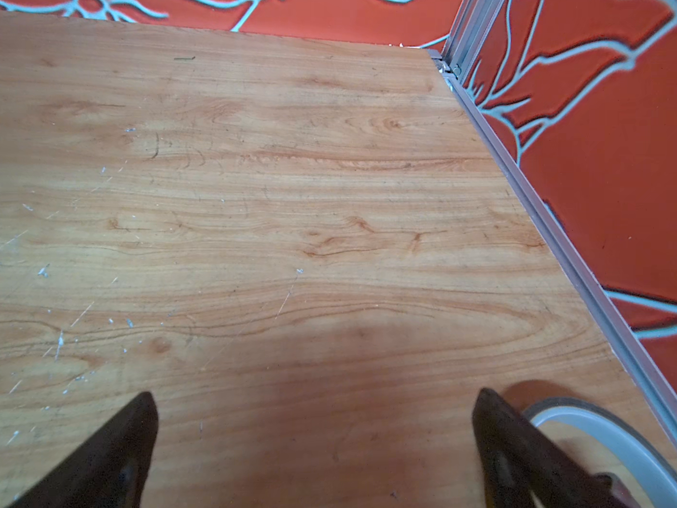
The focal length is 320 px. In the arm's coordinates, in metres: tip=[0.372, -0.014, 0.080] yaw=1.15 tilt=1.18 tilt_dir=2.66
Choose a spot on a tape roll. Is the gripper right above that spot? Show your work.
Tape roll: at (605, 437)
Going straight down, the gripper lands at: (297, 448)
Offset right in the image ≈ 0.148 m
Offset up in the image ≈ 0.006 m
Image right, in the arm's axes = (cos(yaw), sin(yaw)) = (cos(1.15), sin(1.15)) = (0.408, 0.913)
Image up, in the arm's axes = (-sin(yaw), cos(yaw)) = (-0.913, 0.408)
Move = offset right × image right + offset up × image up = 0.148 × (0.408, 0.913) + 0.006 × (-0.913, 0.408) = (0.055, 0.138) m
Target = tip + move = (0.372, -0.014) + (0.055, 0.138) = (0.427, 0.124) m
Length of the move = √(0.055² + 0.138²) = 0.149 m
Lined up (within 0.02 m)? 0.149 ≥ 0.02, so no
